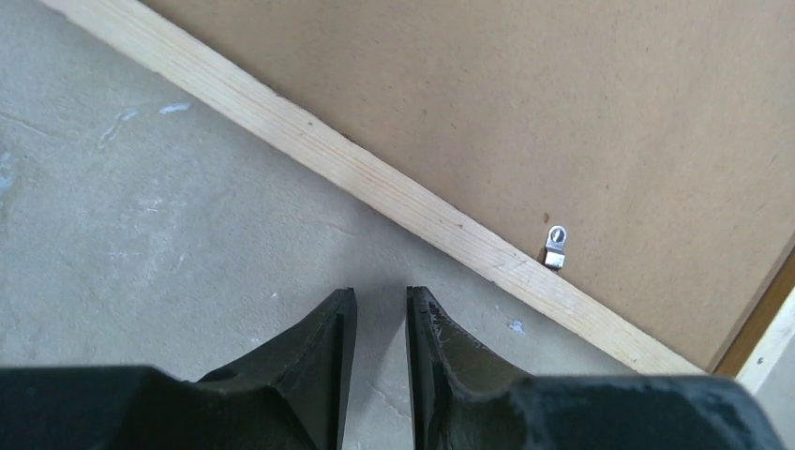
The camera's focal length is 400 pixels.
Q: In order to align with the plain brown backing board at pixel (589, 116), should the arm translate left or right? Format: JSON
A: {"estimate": "right"}
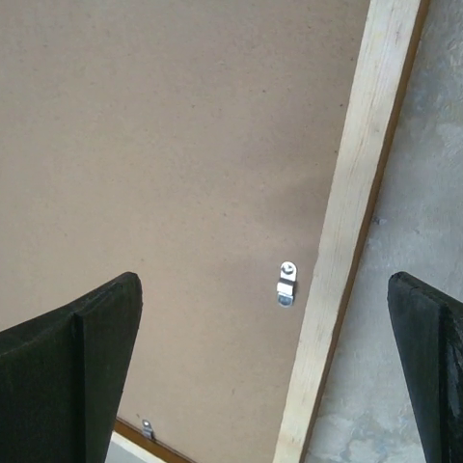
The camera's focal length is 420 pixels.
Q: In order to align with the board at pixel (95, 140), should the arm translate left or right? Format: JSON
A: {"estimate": "left"}
